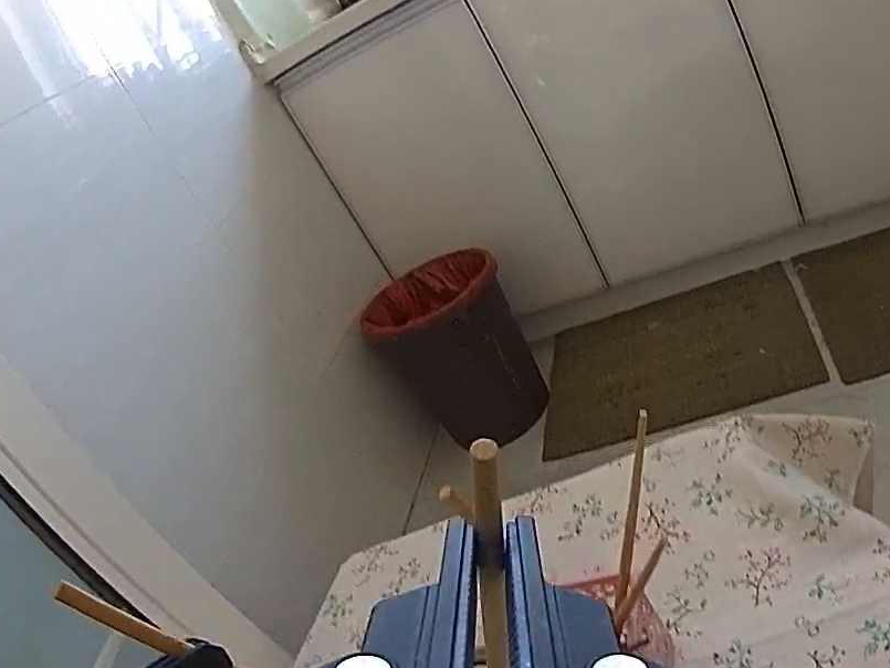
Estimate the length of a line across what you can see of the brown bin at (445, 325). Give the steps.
Real span ~ 22.3 cm
Edges: (401, 378), (520, 330)
Span in the image = sqrt((520 - 401)**2 + (378 - 330)**2) = 128 px
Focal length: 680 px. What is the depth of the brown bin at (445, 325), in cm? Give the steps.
Distance = focal length * real span / span in the image = 680 * 22.3 / 128 = 118.5 cm
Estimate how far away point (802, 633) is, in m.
0.441
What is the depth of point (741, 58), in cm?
100.7
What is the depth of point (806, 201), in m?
1.153
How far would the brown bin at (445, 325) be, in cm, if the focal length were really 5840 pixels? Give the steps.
Distance = focal length * real span / span in the image = 5840 * 22.3 / 128 = 1017.4 cm
